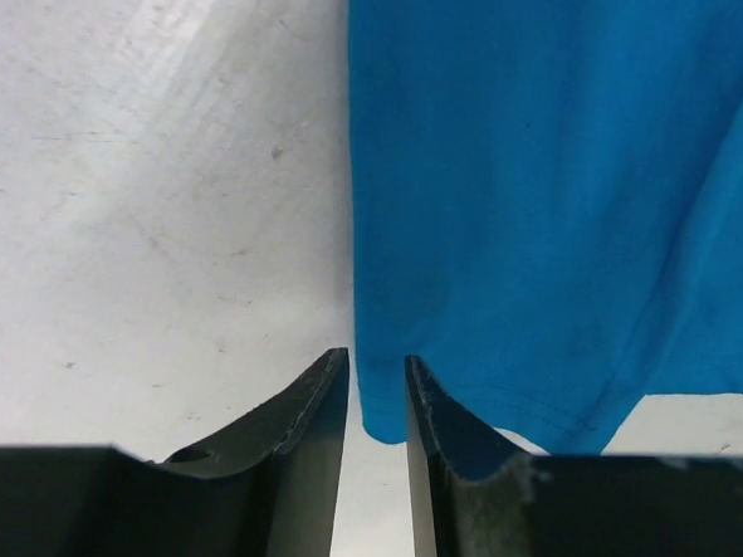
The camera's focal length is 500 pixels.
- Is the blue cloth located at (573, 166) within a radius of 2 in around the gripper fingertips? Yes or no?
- No
